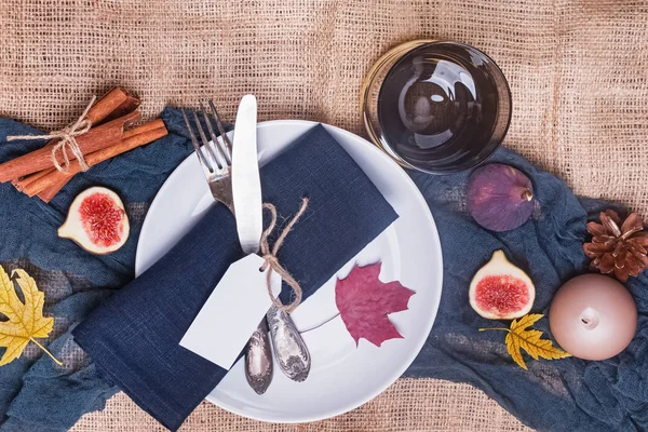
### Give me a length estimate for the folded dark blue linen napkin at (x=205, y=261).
About 10.0 inches

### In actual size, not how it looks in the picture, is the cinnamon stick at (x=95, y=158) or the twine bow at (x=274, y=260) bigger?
The cinnamon stick

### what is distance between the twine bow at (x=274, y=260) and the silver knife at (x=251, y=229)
About 1.2 inches

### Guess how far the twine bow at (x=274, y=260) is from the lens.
About 26.4 inches

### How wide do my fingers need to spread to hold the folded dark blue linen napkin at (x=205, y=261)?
About 3.5 inches

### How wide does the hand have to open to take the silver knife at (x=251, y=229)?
About 0.7 inches

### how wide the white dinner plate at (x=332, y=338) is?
About 9.7 inches

